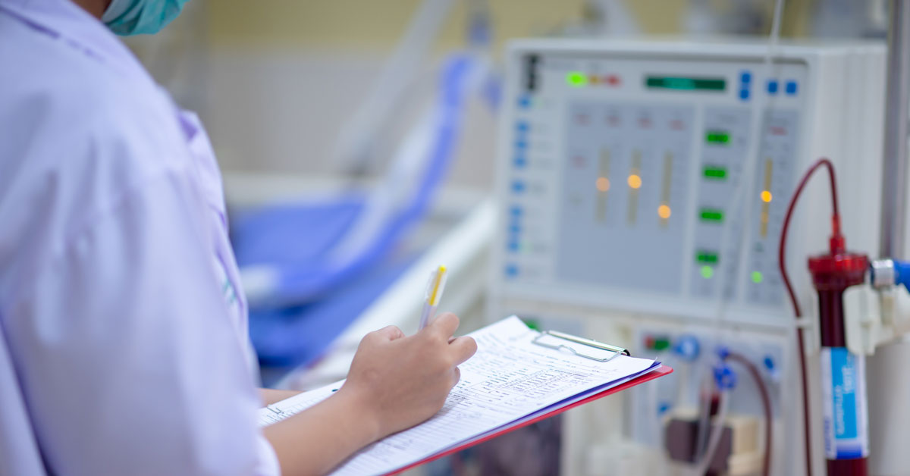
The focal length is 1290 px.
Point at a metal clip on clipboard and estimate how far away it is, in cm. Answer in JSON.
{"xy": [582, 342], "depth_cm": 123.5}
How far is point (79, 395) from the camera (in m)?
0.945
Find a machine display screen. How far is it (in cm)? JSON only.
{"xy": [686, 82], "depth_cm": 154.0}
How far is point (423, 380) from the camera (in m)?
1.108
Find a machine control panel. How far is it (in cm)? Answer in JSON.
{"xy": [647, 176], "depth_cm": 157.0}
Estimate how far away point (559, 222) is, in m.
1.638
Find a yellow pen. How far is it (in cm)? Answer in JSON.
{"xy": [432, 295], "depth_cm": 114.7}
